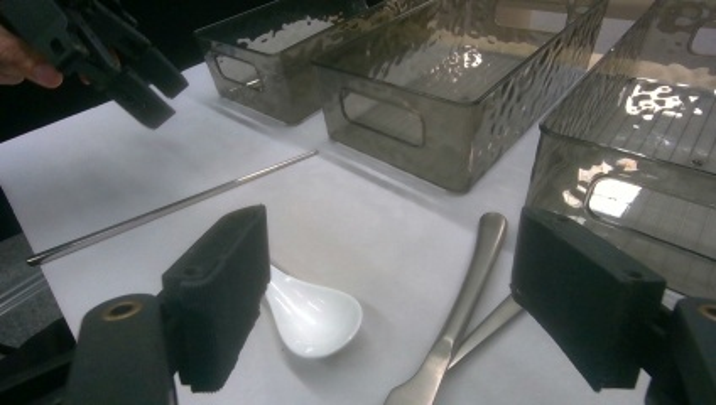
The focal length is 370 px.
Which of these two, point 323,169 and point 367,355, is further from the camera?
point 323,169

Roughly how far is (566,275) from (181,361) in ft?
0.261

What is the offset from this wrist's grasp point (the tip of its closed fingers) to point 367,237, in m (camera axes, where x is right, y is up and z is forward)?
(-0.002, -0.018, 0.146)

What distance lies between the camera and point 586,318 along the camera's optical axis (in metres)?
0.073

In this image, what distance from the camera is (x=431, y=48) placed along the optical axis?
0.424 m

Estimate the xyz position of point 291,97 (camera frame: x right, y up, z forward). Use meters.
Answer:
(-0.065, 0.104, 0.362)

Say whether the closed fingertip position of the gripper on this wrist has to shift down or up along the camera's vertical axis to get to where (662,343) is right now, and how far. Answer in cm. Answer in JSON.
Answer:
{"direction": "down", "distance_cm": 1.8}

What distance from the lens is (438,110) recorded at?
24.0 cm

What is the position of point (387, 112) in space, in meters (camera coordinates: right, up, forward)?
(0.024, 0.071, 0.289)

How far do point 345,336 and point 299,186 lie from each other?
0.471 feet

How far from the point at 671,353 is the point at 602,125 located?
0.313 metres

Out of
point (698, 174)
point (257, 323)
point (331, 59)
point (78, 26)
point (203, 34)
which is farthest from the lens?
point (203, 34)

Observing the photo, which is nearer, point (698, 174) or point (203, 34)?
point (698, 174)

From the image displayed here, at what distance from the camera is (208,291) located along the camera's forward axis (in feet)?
0.218

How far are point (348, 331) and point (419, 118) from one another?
0.485 ft

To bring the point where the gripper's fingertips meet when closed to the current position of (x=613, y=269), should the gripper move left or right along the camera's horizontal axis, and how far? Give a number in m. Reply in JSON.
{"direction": "right", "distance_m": 0.039}

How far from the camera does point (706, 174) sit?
0.516ft

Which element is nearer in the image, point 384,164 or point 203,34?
point 384,164

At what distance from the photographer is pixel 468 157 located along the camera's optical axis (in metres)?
0.254

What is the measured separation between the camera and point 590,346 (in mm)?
72

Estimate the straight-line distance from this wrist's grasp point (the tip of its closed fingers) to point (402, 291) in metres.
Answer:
0.122

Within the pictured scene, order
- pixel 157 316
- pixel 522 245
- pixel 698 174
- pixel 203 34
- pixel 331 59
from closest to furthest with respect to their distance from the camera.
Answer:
pixel 157 316 < pixel 522 245 < pixel 698 174 < pixel 331 59 < pixel 203 34

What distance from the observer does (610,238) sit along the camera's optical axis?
0.671ft

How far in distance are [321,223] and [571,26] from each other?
0.260m

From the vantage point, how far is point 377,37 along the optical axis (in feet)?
1.158

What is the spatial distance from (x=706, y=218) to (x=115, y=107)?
0.599 metres

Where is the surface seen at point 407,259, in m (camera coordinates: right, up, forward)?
(0.033, -0.037, 0.240)
